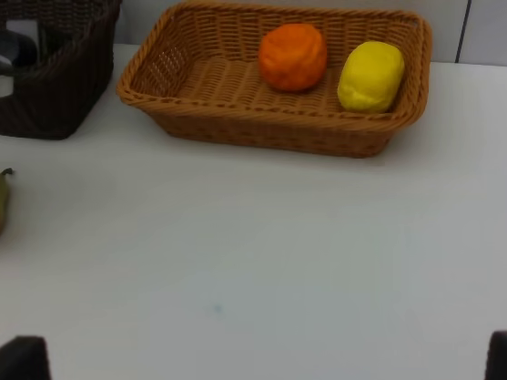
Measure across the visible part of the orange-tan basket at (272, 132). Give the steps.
Actual size: about 29.8 cm
Opposite edges: (125, 69), (428, 87)
Size in the image = sqrt((428 - 125)^2 + (87 - 69)^2) = 304 px
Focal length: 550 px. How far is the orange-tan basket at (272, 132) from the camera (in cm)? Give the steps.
Distance = focal length * actual size / size in the image = 550 * 29.8 / 304 = 53.9 cm
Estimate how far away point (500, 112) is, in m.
0.58
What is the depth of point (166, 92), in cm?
60.8
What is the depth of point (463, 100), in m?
0.59
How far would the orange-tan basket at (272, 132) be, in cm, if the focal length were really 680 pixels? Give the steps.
Distance = focal length * actual size / size in the image = 680 * 29.8 / 304 = 66.7 cm
